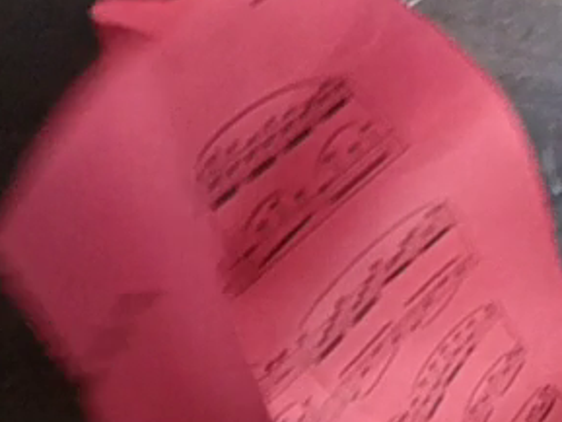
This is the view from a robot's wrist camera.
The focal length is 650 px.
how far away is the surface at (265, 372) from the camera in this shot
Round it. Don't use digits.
six inches
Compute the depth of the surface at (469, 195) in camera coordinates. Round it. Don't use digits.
seven inches
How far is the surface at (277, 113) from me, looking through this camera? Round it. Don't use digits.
six inches
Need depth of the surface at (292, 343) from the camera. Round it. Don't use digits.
six inches
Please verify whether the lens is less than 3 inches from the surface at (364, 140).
no
